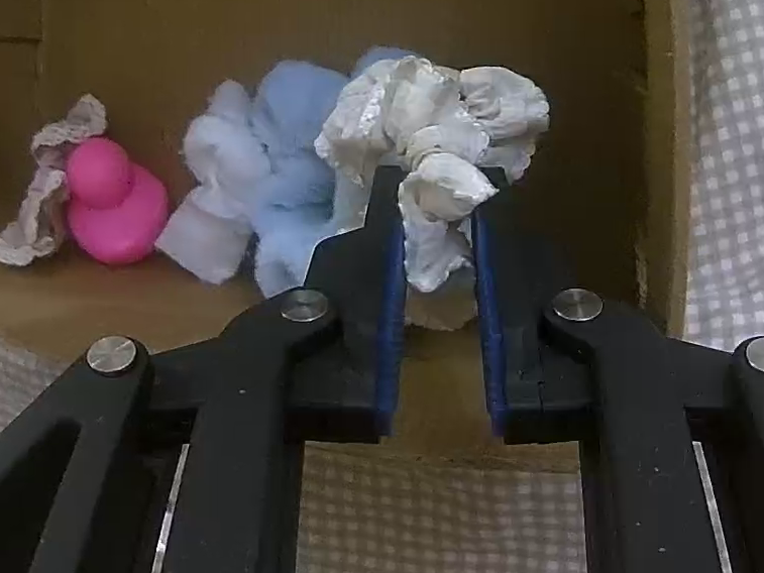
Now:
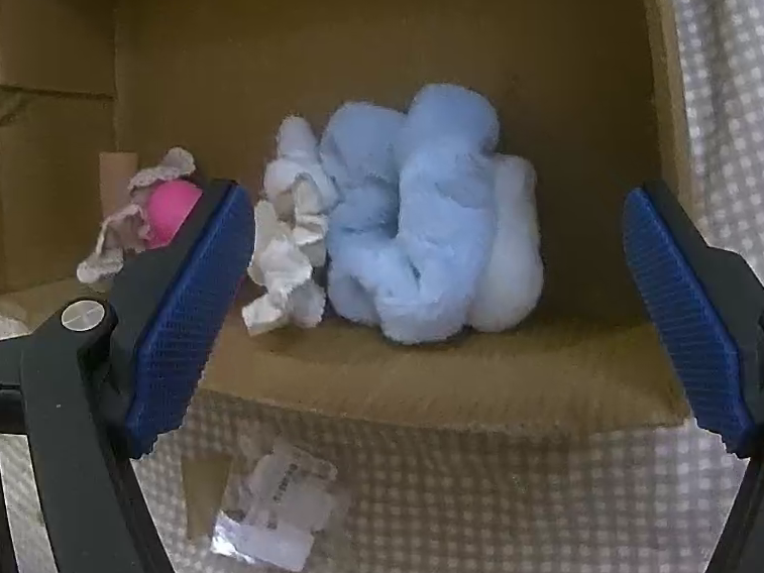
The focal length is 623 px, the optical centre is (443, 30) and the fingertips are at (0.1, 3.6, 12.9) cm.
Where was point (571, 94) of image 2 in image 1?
[539, 63]
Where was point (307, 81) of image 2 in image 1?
[243, 32]
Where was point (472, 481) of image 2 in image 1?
[412, 485]
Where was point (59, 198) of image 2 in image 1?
out of view
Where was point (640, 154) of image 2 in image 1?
[610, 137]
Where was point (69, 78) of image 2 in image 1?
out of view
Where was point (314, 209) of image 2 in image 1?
[241, 180]
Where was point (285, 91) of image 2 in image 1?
[218, 42]
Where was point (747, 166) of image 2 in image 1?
[729, 160]
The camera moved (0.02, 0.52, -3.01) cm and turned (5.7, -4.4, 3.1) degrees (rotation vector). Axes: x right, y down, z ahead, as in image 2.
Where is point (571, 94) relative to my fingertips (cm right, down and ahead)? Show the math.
In image 1: (539, 63)
Lens distortion: small
With the camera's turn undone = (539, 63) rotated by (-5.7, 4.4, -3.1) degrees = (593, 120)
Disparity in y = 120 - 94 = 26 px
Pixels from centre = 120 - 30 = 90 px
Depth = (focal length * move down - pixels from centre * move ahead) / disparity = (623 * 0.52 - 90 * (-3.01)) / 26 = (323.96 - (-270.9)) / 26 = 594.86 / 26 = 22.9 cm
Right of the camera = (x - centre x) * depth / focal length = (571 - 443) * 22.9 / 623 = 4.7 cm
Down from the camera = (y - centre y) * depth / focal length = (94 - 30) * 22.9 / 623 = 2.4 cm
Offset = (right, down, depth) - fingertips = (4.7, 2.4, 22.9) - (0.1, 3.6, 12.9) = (4.6, -1.2, 10.0) cm
Between the fingers? no
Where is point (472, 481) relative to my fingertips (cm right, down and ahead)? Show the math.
In image 1: (412, 485)
Lens distortion: significant, but it mostly cancels in the depth
With the camera's turn undone = (412, 485) rotated by (-5.7, 4.4, -3.1) degrees = (488, 588)
Disparity in y = 588 - 481 = 107 px
Pixels from centre = 588 - 30 = 558 px
Depth = (focal length * move down - pixels from centre * move ahead) / disparity = (623 * 0.52 - 558 * (-3.01)) / 107 = (323.96 - (-1679.58)) / 107 = 2003.54 / 107 = 18.7 cm
Right of the camera ~ 1.1 cm
Down from the camera ~ 16.8 cm
Offset = (right, down, depth) - fingertips = (1.1, 16.8, 18.7) - (0.1, 3.6, 12.9) = (1.0, 13.2, 5.8) cm
Between the fingers? no
